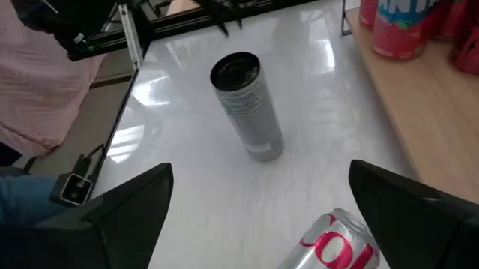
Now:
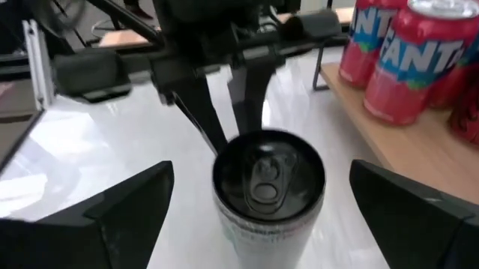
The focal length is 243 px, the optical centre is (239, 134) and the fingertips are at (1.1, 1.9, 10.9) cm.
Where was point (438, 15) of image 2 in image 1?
out of view
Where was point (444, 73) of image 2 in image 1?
[430, 10]
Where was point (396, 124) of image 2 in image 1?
[398, 59]
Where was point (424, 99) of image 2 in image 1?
[419, 35]
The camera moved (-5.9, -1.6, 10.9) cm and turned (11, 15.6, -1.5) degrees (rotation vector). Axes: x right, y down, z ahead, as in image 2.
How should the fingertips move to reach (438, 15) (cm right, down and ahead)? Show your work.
Same point in image 1: out of view, so can't triangulate
Estimated depth: about 19.4 cm
Right of the camera: about 16.1 cm
Down from the camera: about -9.7 cm
From the fingertips = (right, down, depth) - fingertips = (16.1, -9.7, 19.4) - (1.1, 1.9, 10.9) = (15.0, -11.6, 8.5) cm
Between the fingers? no
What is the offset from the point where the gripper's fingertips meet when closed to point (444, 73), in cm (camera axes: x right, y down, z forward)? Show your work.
Same point in image 1: (430, 10)
Lens distortion: small
With the camera's turn undone = (430, 10) rotated by (-11, -15.6, 1.5) degrees = (334, 81)
Disparity in x = 334 - 444 = -110 px
Pixels from centre = 334 - 239 = 95 px
Depth = (focal length * move right - pixels from centre * move ahead) / disparity = (243 * (-5.9) - 95 * 10.9) / (-110) = (-1433.7 - 1035.5) / (-110) = -2469.2 / (-110) = 22.4 cm
Right of the camera: about 19.2 cm
Down from the camera: about -5.7 cm
From the fingertips = (right, down, depth) - fingertips = (19.2, -5.7, 22.4) - (1.1, 1.9, 10.9) = (18.1, -7.6, 11.5) cm
Between the fingers? no
